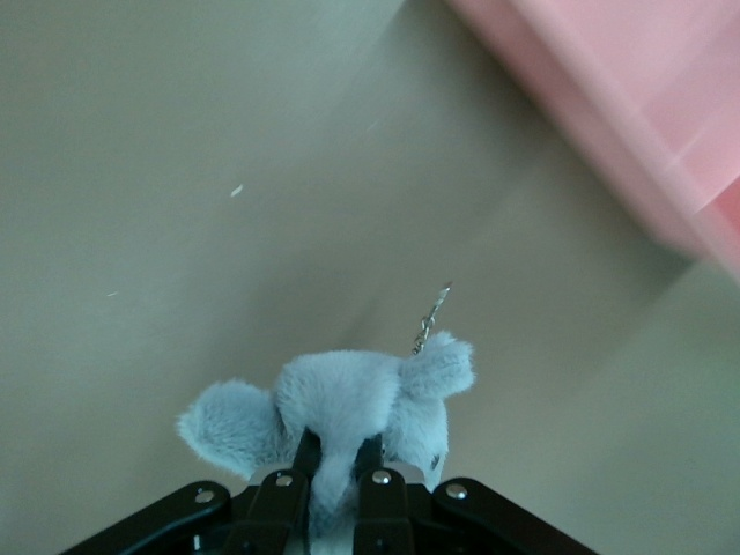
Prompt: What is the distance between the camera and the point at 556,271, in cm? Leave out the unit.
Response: 38.6

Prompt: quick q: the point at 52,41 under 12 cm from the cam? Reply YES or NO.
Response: NO

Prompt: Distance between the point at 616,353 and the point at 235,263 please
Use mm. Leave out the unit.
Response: 356

